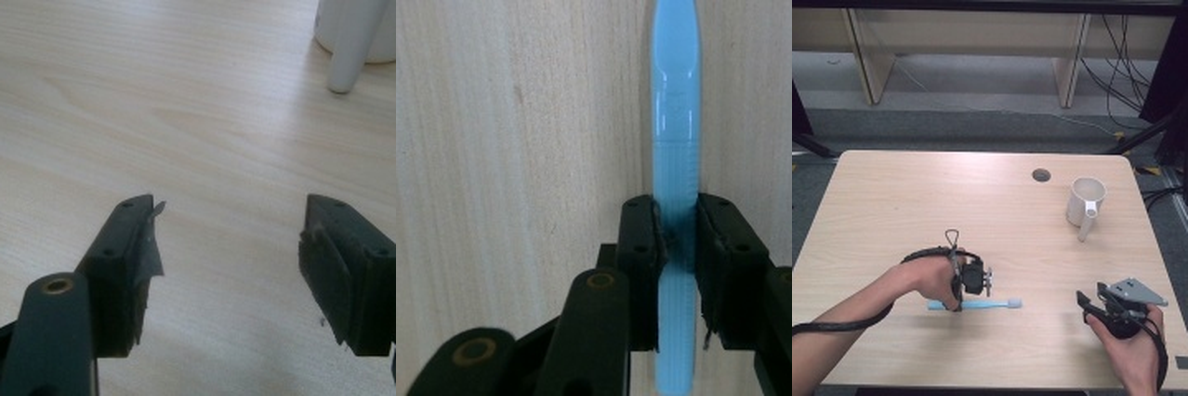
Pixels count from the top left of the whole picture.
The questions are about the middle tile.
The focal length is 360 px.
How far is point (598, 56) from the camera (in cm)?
9.7
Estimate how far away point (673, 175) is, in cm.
8.5
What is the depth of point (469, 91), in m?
0.100
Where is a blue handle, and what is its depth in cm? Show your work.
Location: (673, 165)
Endpoints: (654, 198), (697, 198)
Size in pixels = 697 - 654 = 43 px
Physical size ≈ 1.0 cm
Distance = focal length · physical size / size in pixels = 360 · 1.0 / 43 = 8.4 cm
